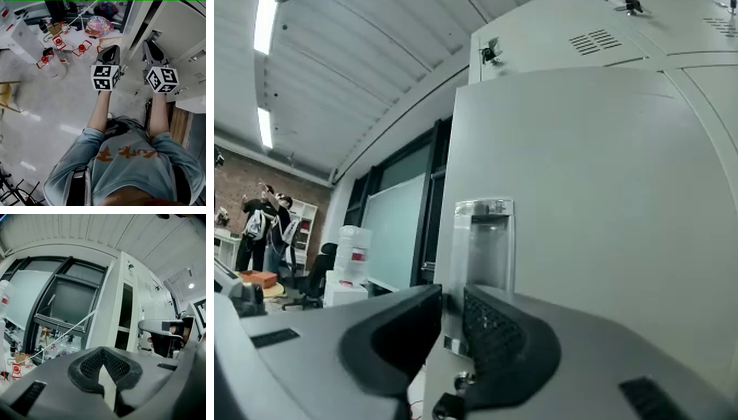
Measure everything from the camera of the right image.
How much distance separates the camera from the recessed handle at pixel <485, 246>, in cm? 11.6 cm
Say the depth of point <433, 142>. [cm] 153.3 cm
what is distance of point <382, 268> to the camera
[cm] 165.0 cm
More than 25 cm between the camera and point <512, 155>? No
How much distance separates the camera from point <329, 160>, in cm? 259.6 cm
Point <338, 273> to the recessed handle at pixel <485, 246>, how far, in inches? 56.6 in
